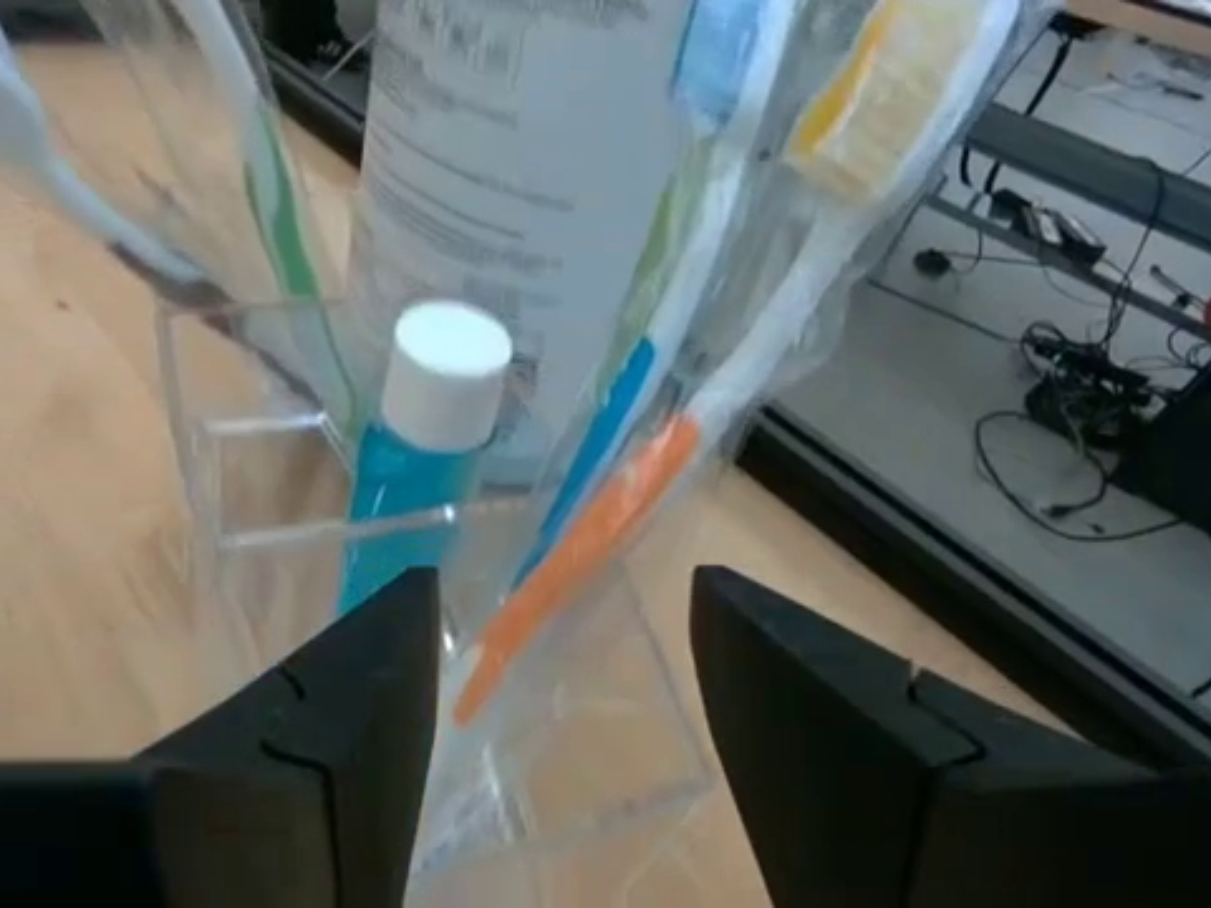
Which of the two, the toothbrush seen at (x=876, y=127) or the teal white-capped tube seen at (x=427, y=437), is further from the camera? the teal white-capped tube
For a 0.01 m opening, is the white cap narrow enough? nope
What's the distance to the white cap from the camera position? 0.15 m
